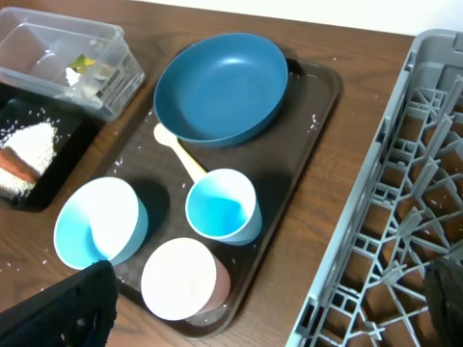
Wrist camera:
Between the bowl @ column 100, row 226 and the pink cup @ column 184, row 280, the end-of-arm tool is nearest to the pink cup.
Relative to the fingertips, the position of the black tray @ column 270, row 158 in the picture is higher.
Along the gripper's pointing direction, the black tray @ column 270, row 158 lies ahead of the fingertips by 0.333 m.
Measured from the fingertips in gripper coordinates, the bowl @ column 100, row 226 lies 0.235 m to the left, 0.183 m down and 0.299 m forward.
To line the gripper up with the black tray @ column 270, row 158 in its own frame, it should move 0.006 m to the right and 0.093 m down.
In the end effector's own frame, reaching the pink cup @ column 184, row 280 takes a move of 0.078 m to the left, 0.150 m down and 0.160 m forward.
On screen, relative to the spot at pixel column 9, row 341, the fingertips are higher.
